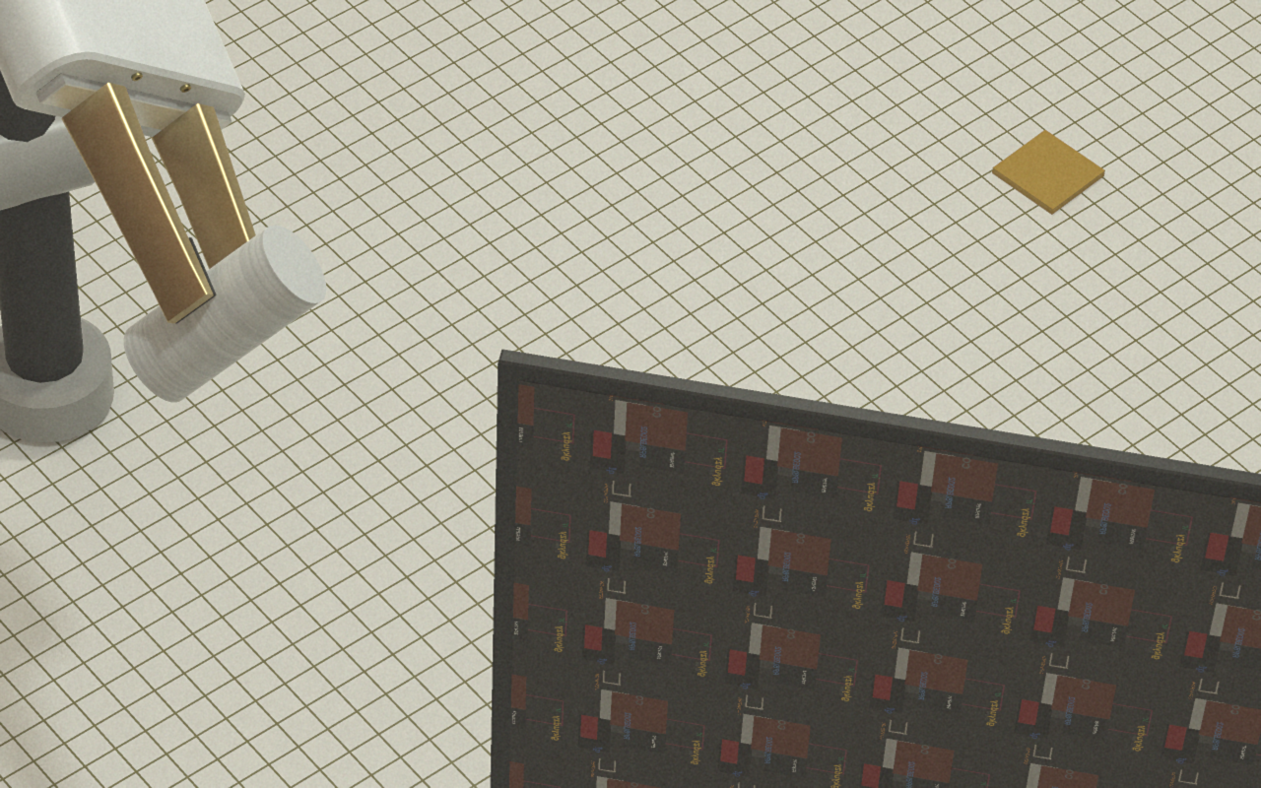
Which object lies further away from the lens, the cylinder located at (x=229, y=319) or the spot at pixel (x=243, y=113)?
spot at pixel (x=243, y=113)
Depth of the tile located at (x=1048, y=171) from the viewer (metres)? A rough figure will do. Leave out the unit.
2.4
is the spot at pixel (x=53, y=336) behind the spot at pixel (x=101, y=170) depth-wise
Return a boolean.
True
Camera distance of the spot at pixel (x=215, y=499) (metres)? A rough figure will do. Leave out the unit.
2.2
